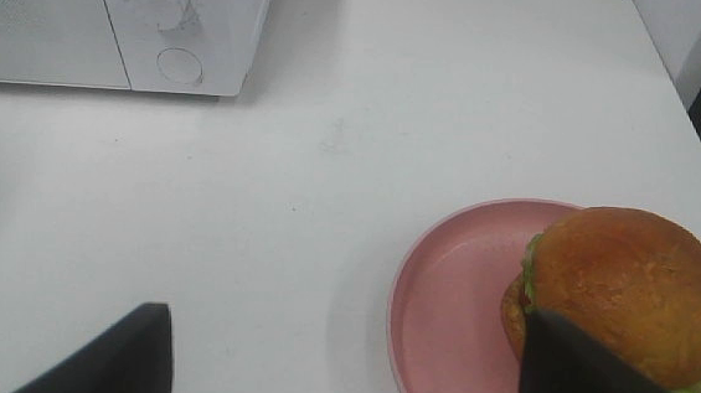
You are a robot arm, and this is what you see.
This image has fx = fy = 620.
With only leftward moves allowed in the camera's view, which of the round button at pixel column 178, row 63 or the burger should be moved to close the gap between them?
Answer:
the burger
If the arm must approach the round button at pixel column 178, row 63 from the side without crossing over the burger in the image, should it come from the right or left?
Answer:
left
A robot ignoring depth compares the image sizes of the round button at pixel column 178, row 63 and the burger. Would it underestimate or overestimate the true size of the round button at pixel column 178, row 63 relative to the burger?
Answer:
underestimate
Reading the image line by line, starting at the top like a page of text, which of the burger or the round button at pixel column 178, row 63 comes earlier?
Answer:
the round button
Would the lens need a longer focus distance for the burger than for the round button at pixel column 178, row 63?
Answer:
no
